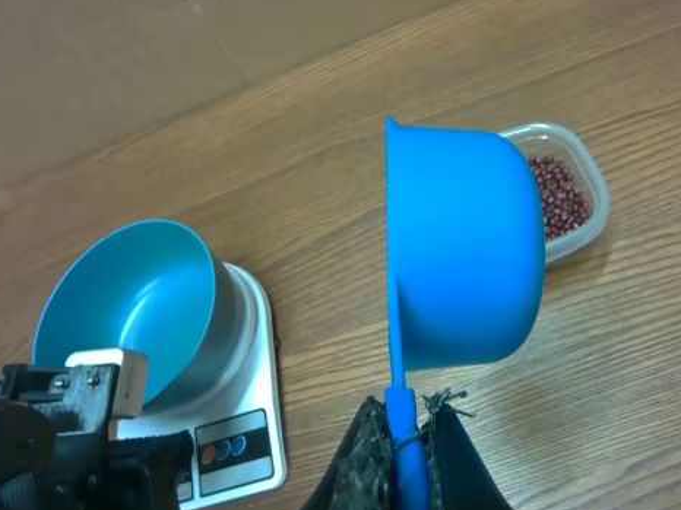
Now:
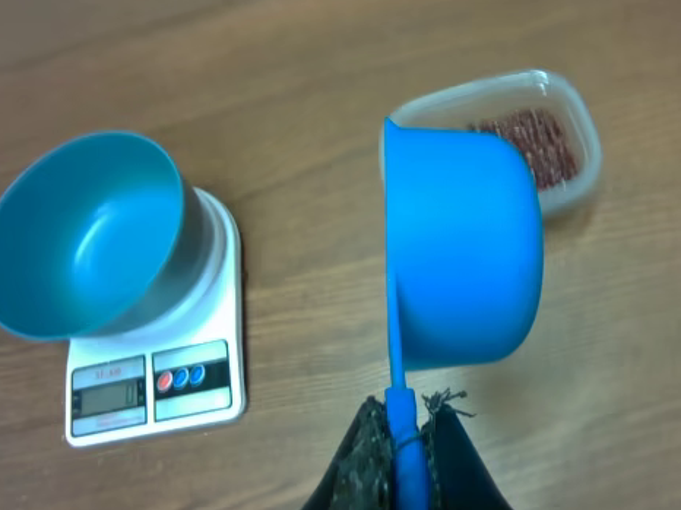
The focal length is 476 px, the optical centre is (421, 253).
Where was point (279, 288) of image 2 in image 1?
[311, 353]
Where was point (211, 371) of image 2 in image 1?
[252, 442]
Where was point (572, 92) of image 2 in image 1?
[573, 139]
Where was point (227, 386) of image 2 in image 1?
[268, 455]
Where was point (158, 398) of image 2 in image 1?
[203, 472]
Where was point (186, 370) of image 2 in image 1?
[228, 442]
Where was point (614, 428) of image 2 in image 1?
[658, 470]
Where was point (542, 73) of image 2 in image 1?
[544, 126]
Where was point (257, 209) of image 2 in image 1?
[285, 277]
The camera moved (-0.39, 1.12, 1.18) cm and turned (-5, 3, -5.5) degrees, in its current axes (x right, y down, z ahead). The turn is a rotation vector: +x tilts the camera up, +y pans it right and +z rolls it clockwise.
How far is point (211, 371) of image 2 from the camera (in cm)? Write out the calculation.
Same point in image 1: (252, 442)
Lens distortion: small
Corrected for the turn = (252, 442) rotated by (5, -3, 5.5) degrees = (213, 381)
Disparity in y = 381 − 371 = 10 px
Pixels from centre = 381 − 253 = 128 px
Depth = (focal length × move down − pixels from centre × move ahead) ÷ disparity = (476 × 1.12 − 128 × 1.18) ÷ 10 = (533.12 − 151.04) ÷ 10 = 382.08 ÷ 10 = 38.2 cm
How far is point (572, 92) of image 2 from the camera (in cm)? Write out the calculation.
Same point in image 1: (573, 139)
Lens distortion: small
Corrected for the turn = (573, 139) rotated by (5, -3, 5.5) degrees = (561, 111)
Disparity in y = 111 − 92 = 19 px
Pixels from centre = 111 − 253 = -142 px
Depth = (focal length × move down − pixels from centre × move ahead) ÷ disparity = (476 × 1.12 − (-142) × 1.18) ÷ 19 = (533.12 − (-167.56)) ÷ 19 = 700.68 ÷ 19 = 36.9 cm
